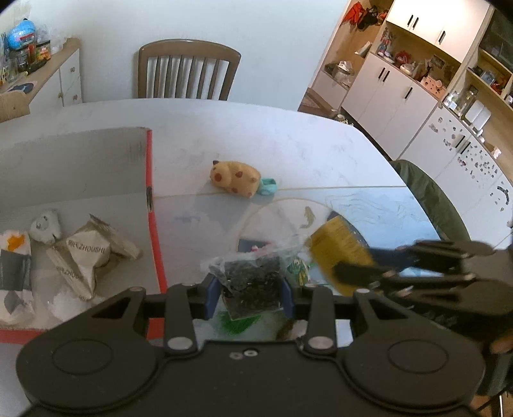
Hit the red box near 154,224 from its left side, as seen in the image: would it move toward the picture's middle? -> yes
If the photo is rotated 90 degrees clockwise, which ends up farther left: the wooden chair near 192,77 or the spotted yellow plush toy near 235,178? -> the spotted yellow plush toy
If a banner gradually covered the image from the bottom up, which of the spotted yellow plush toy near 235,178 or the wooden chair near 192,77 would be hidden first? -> the spotted yellow plush toy
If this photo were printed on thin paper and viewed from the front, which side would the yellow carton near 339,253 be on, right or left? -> right
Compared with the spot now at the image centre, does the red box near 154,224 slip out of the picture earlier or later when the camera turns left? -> later
